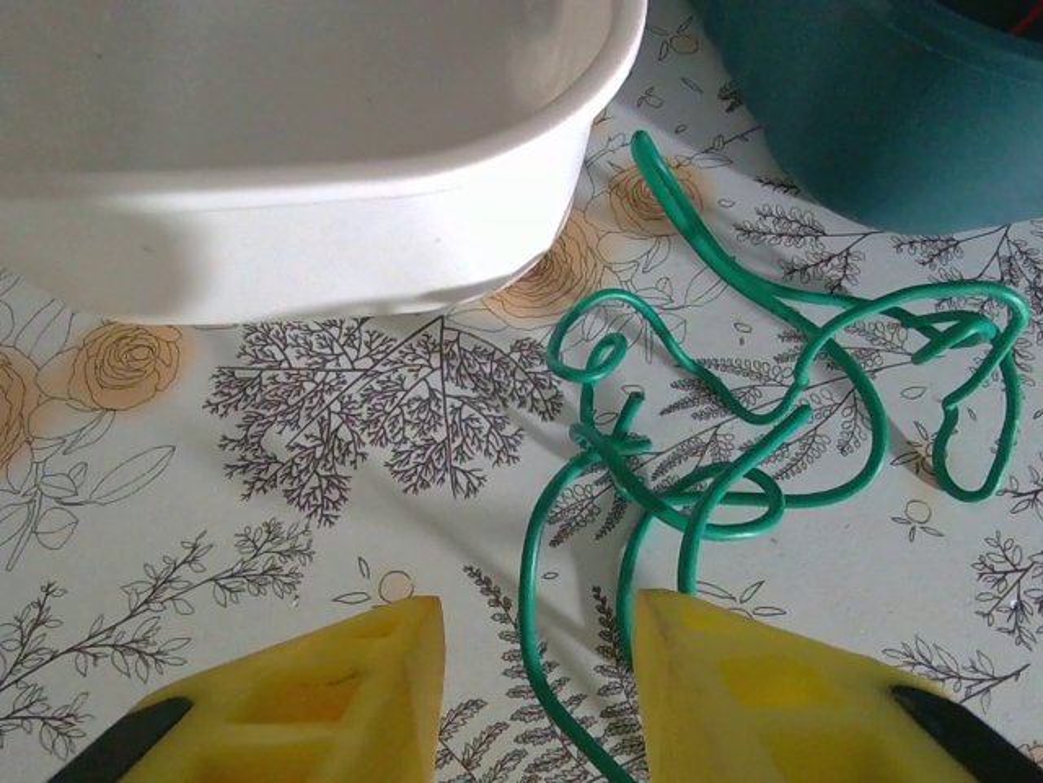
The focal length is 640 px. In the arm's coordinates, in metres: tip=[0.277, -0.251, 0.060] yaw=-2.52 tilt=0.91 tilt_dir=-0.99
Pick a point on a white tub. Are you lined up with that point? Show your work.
White tub: pixel (326, 180)
Going straight down, the gripper lands at: (530, 647)
Gap right in the picture ≈ -0.033 m
Gap up in the picture ≈ 0.063 m
Picture right, in the arm's axes = (cos(yaw), sin(yaw)) = (cos(-2.52), sin(-2.52)) = (-0.813, -0.582)
Picture up, in the arm's axes = (-sin(yaw), cos(yaw)) = (0.582, -0.813)
Move = gap right × picture right + gap up × picture up = -0.033 × (-0.813, -0.582) + 0.063 × (0.582, -0.813) = (0.063, -0.032) m
New position = tip + move = (0.277, -0.251) + (0.063, -0.032) = (0.340, -0.283) m
Distance to move = √(0.063² + (-0.032)²) = 0.071 m
Lined up (within 0.02 m)? 0.071 ≥ 0.02, so no
